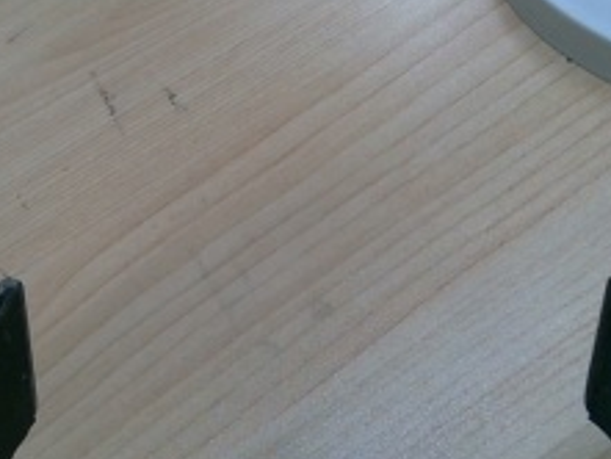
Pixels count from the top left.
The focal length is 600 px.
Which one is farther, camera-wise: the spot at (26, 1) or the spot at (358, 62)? The spot at (26, 1)
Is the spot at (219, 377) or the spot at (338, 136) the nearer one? The spot at (219, 377)
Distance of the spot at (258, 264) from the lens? 0.168 m
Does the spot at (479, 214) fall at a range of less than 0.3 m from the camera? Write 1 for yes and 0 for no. 1
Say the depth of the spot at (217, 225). 0.178 m
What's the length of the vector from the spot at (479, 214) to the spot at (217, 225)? 0.073 m
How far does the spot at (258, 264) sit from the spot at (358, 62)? 0.077 m
